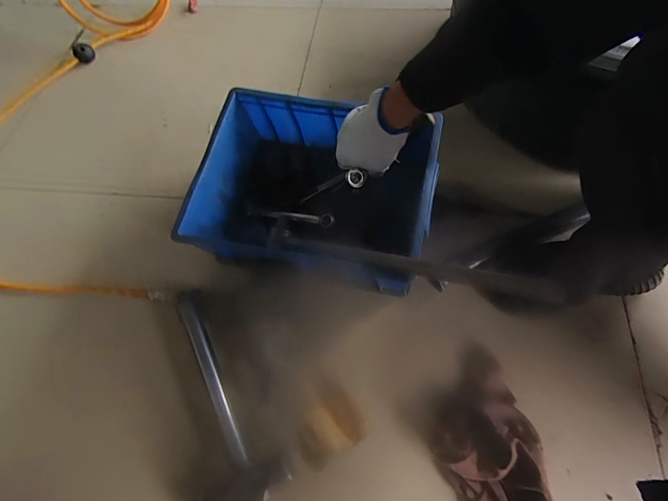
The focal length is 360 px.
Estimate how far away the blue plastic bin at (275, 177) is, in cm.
58.1
